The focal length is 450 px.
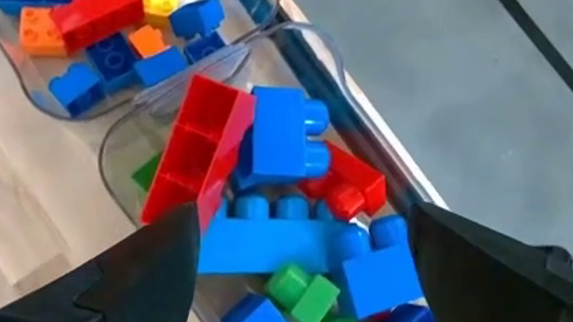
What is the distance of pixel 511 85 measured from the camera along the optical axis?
1.615 metres

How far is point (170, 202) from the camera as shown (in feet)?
0.870

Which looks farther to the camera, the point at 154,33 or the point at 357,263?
the point at 154,33

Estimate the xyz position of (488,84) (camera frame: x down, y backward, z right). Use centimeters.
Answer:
(-27.1, -159.0, 71.0)

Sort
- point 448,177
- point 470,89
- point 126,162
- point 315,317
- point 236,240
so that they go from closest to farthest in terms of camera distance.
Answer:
1. point 315,317
2. point 236,240
3. point 126,162
4. point 448,177
5. point 470,89

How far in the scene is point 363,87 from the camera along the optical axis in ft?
4.765

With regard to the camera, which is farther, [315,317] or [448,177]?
[448,177]

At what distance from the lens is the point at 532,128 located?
159.2 cm

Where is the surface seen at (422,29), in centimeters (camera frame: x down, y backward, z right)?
(-46.5, -157.8, 48.0)

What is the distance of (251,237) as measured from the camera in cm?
32.0

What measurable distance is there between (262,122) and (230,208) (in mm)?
74

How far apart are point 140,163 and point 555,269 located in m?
0.317

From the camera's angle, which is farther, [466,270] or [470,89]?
[470,89]

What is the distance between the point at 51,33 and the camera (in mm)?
328

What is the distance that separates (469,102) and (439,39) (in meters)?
0.248

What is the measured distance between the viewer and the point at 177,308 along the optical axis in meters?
0.089

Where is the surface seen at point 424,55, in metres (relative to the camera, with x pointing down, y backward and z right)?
(-0.365, -1.548, 0.474)

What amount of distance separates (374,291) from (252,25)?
0.248 metres

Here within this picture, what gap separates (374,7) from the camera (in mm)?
1546

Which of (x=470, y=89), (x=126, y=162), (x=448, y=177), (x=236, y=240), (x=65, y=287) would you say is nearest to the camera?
(x=65, y=287)

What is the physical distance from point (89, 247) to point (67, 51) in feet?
0.490

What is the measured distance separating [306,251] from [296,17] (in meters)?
0.213

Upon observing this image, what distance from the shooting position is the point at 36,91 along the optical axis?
0.338 metres
